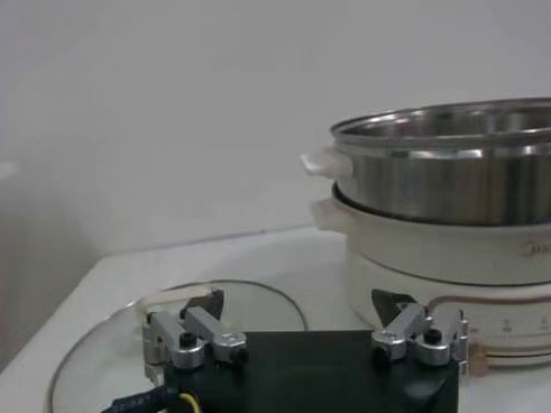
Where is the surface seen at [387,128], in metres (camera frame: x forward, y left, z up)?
(0.506, -0.153, 0.106)

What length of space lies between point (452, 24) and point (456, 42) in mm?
32

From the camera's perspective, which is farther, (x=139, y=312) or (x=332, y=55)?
(x=332, y=55)

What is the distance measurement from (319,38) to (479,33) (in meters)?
0.30

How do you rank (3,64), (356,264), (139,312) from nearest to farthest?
(356,264) < (139,312) < (3,64)

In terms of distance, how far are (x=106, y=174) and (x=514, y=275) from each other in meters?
0.64

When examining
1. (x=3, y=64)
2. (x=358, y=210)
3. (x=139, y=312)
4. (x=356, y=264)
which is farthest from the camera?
(x=3, y=64)

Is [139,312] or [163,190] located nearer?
[139,312]

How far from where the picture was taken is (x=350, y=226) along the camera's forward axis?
37.0 cm

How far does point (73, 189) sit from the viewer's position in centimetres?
67.9

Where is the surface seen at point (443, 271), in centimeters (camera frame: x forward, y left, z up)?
(31.4, -14.4, -5.5)

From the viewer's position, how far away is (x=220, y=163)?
0.69m

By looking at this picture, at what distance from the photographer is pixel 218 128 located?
2.215ft

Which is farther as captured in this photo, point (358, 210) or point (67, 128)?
point (67, 128)

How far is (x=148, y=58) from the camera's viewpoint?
2.062 ft

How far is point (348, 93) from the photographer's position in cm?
68.2

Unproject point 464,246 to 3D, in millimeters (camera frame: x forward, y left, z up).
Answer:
(300, -154, -32)

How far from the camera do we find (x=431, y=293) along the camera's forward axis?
0.32 meters

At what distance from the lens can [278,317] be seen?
0.45m

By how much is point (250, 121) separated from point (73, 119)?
30.9cm

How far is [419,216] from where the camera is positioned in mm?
311

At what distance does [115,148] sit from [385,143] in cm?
52.1

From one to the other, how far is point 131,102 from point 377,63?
0.44 metres
